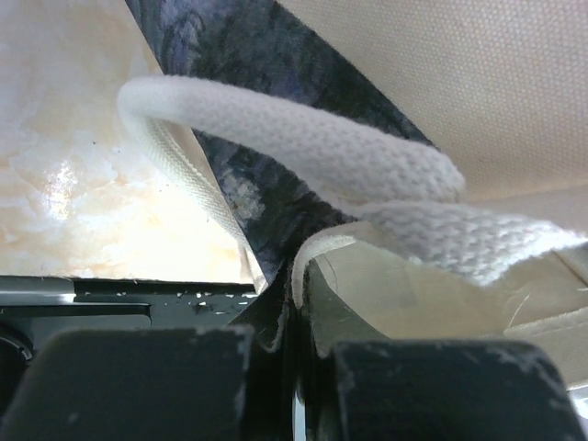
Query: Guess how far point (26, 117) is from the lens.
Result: Somewhere near 17.4 cm.
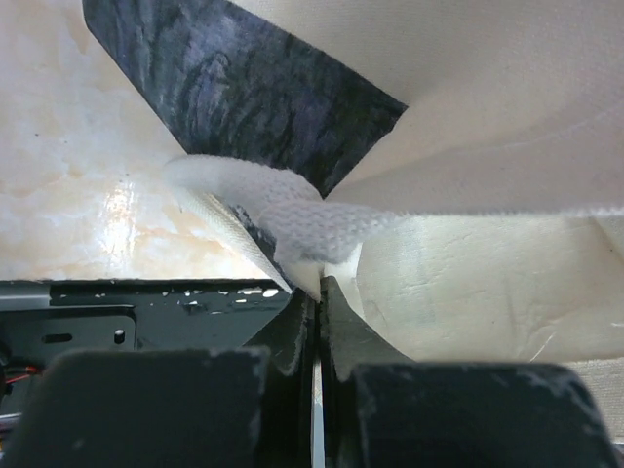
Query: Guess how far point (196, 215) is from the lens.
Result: Somewhere near 25.5 cm.
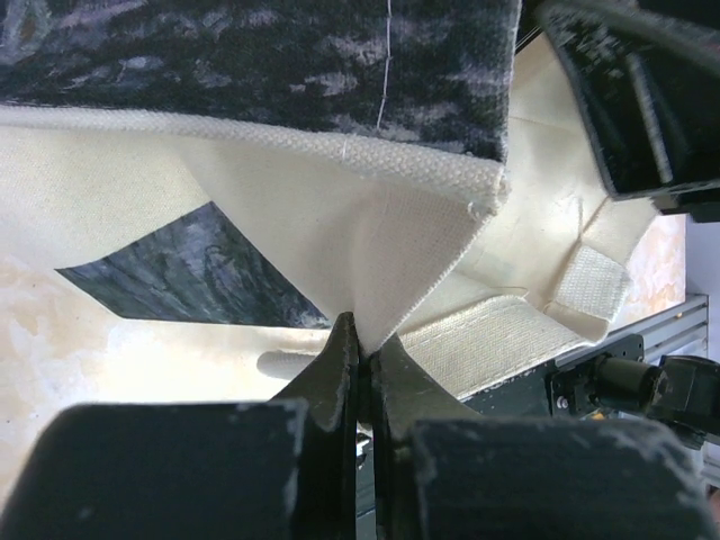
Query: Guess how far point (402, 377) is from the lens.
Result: Somewhere near 9.5 cm.
